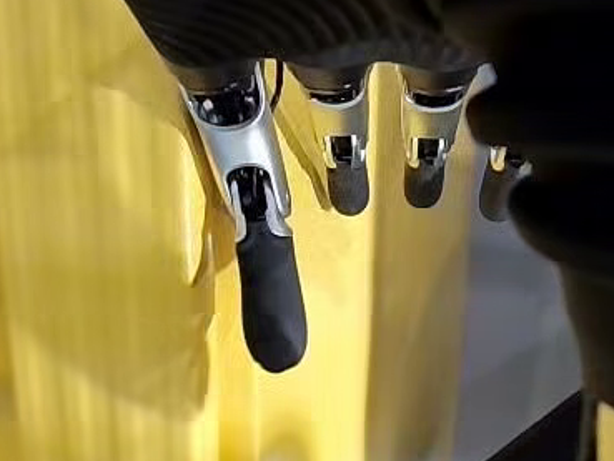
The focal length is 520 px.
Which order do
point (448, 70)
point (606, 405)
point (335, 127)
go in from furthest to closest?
point (335, 127) → point (448, 70) → point (606, 405)

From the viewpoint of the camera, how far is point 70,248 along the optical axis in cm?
13.2

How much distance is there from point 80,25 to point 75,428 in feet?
0.31

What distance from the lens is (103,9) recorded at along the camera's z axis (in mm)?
126

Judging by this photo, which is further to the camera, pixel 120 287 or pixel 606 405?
pixel 120 287

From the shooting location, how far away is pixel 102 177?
129 millimetres

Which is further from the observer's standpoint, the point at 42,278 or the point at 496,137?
the point at 42,278

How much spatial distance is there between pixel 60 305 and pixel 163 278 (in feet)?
0.09

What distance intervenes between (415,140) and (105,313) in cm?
10.9

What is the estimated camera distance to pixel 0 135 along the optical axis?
0.432ft

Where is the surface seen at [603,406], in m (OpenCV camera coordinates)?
(0.037, 0.022, 0.059)

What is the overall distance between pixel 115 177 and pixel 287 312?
4.9cm

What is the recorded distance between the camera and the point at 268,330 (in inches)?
5.00

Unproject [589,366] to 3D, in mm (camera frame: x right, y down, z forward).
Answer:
(34, 16, 58)

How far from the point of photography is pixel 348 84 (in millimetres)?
148

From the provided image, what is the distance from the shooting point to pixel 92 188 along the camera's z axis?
0.13 meters

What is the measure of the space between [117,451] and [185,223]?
62 mm

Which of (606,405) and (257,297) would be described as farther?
(257,297)

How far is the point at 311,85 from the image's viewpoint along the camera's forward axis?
0.484 ft

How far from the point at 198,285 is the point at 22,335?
0.04m

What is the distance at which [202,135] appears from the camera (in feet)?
0.40

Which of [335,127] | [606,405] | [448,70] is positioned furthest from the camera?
[335,127]

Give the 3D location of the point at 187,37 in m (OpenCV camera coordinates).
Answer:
(-0.019, -0.031, 0.097)
